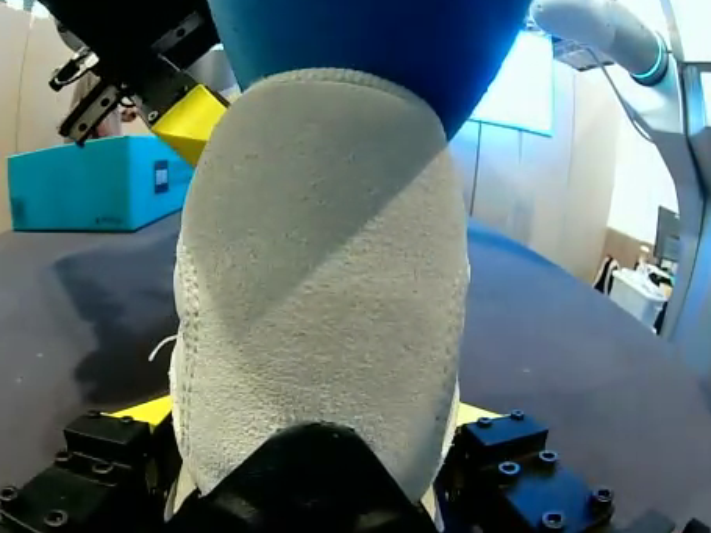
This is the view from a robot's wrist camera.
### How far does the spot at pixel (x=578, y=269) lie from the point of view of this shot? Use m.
2.371 m.

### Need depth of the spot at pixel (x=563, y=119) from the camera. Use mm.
1913 mm.

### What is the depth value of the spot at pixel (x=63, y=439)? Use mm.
85 mm.

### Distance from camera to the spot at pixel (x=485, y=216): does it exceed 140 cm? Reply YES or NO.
YES.

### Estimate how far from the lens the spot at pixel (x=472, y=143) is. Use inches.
81.6 in.

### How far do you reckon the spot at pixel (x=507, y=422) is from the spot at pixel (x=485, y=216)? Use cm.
236.1 cm.

